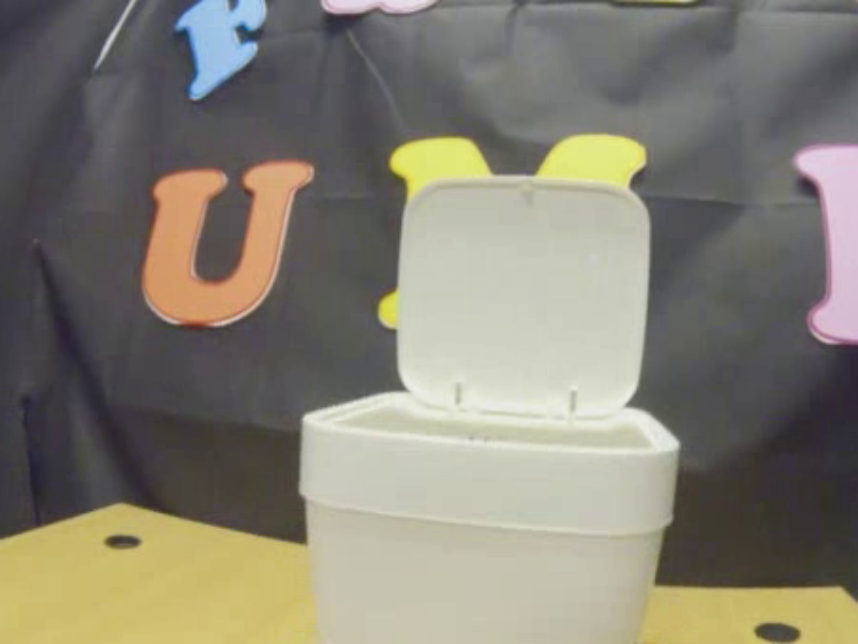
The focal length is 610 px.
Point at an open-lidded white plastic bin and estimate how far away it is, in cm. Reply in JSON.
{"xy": [491, 472], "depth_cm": 28.2}
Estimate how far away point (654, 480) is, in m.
0.286
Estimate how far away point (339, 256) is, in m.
0.823
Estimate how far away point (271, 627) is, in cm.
56.7
